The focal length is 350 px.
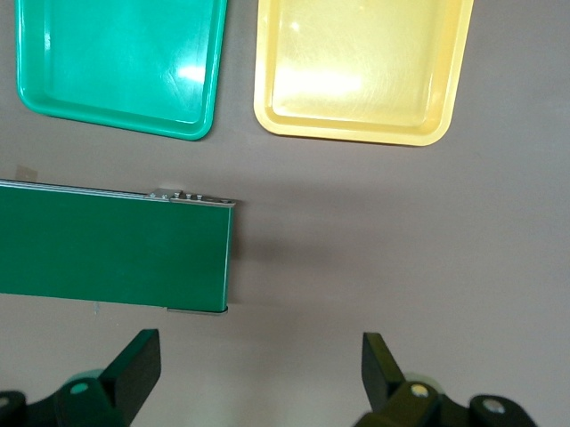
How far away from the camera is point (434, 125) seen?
1.547 feet

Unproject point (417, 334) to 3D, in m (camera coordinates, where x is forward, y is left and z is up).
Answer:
(0.572, -0.217, -0.200)

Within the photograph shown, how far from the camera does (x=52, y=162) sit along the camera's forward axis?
1.606 ft

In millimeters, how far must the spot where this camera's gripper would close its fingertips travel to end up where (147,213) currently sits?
331

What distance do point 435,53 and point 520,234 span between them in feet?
1.001

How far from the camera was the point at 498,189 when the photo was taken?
0.514 meters

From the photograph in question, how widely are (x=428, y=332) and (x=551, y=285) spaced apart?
21.1 centimetres

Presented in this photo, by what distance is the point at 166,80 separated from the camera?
1.528ft

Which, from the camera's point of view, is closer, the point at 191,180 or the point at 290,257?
the point at 191,180

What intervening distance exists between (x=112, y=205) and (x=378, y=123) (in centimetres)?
37.5

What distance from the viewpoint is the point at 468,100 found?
481 mm

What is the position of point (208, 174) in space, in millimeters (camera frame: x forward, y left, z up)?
(499, 114, 58)

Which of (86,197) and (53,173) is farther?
(53,173)

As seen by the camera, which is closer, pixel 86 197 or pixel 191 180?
pixel 86 197

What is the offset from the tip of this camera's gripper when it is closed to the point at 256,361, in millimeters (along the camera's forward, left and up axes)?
(415, 40, -188)

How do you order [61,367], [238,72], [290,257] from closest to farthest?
[238,72] < [290,257] < [61,367]

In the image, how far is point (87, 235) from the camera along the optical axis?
1.464 ft

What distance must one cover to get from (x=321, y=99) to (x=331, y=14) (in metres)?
0.107

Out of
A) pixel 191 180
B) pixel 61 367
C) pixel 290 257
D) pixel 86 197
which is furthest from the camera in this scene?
pixel 61 367

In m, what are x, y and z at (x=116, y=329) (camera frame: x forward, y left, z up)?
(0.558, 0.279, -0.187)

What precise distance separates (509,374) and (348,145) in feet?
1.624

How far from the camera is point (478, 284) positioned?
551mm

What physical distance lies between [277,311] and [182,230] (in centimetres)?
21.1

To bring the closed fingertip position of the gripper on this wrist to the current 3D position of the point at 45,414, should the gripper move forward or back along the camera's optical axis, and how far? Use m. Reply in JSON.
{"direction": "back", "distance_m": 0.064}

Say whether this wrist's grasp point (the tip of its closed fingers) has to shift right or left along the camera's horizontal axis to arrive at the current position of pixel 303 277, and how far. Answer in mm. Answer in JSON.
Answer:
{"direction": "right", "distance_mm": 36}

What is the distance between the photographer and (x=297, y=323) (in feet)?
1.843

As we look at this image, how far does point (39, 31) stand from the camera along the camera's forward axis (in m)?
0.440
